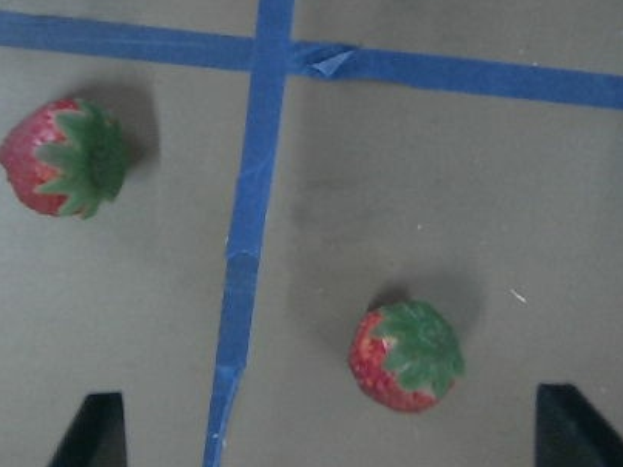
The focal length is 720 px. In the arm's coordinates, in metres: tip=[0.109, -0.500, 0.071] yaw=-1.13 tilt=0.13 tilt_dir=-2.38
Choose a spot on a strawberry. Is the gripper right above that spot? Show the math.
Strawberry: at (62, 159)
Spot straight below the gripper: (303, 286)
Gap right in the image ~ -0.062 m
Gap up in the image ~ 0.050 m
Image right, in the arm's axes = (cos(yaw), sin(yaw)) = (cos(-1.13), sin(-1.13)) = (0.427, -0.904)
Image up, in the arm's axes = (-sin(yaw), cos(yaw)) = (0.904, 0.427)
Move = gap right * image right + gap up * image up = -0.062 * (0.427, -0.904) + 0.050 * (0.904, 0.427) = (0.019, 0.077) m
Goal = tip + move = (0.109, -0.500) + (0.019, 0.077) = (0.128, -0.423) m
Distance to move = sqrt(0.019**2 + 0.077**2) = 0.079 m
Lined up (within 0.02 m)? 0.079 >= 0.02, so no
